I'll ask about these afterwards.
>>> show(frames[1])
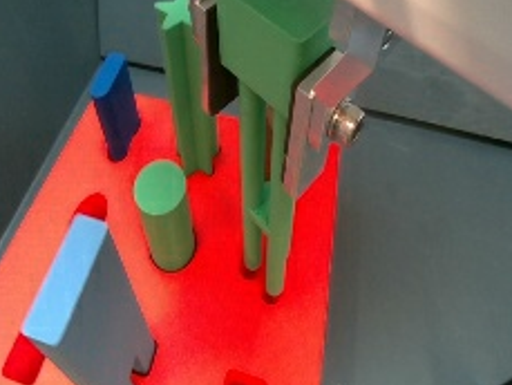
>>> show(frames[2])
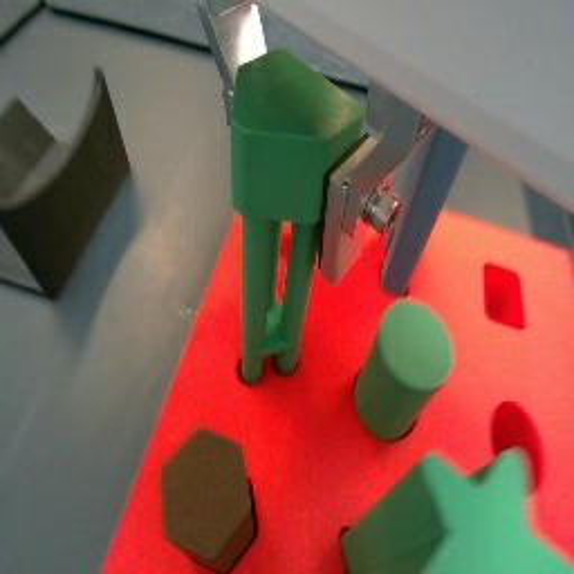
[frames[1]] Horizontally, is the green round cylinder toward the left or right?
left

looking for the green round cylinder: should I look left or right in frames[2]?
right

